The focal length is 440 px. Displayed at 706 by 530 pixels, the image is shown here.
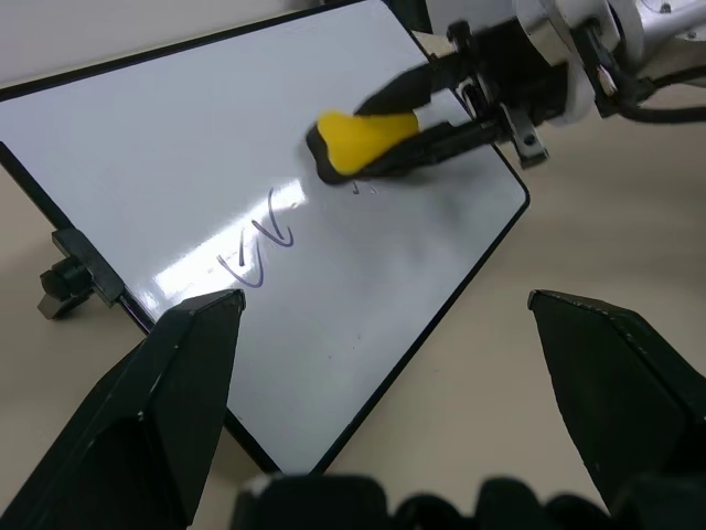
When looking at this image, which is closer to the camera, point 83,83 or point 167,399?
point 167,399

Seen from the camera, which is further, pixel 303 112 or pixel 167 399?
pixel 303 112

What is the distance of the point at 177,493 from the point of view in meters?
0.066

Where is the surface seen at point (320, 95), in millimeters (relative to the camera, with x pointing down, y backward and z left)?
(-105, -262, 20)

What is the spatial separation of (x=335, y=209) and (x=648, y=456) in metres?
0.192

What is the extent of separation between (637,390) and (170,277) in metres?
0.169

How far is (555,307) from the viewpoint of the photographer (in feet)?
0.313

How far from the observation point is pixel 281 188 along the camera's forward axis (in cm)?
22.6

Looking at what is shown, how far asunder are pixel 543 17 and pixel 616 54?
4.1 centimetres

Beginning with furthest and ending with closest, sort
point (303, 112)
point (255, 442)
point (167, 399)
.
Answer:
point (303, 112)
point (255, 442)
point (167, 399)

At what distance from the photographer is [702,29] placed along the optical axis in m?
0.191

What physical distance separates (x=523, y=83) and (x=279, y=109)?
0.425 ft

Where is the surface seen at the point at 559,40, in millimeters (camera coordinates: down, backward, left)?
(-107, -201, -97)

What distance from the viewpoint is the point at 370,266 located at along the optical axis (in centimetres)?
23.9

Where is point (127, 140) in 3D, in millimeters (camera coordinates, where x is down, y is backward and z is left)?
(-58, -194, 102)

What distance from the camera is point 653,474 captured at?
2.53 inches

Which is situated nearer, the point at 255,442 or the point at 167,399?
the point at 167,399

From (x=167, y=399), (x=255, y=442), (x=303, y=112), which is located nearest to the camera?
(x=167, y=399)

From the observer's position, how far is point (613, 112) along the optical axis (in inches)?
8.15

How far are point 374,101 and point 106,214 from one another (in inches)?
5.68

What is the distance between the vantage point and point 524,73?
0.698 ft

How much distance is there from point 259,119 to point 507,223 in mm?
187

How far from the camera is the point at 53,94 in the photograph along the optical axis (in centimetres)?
18.4
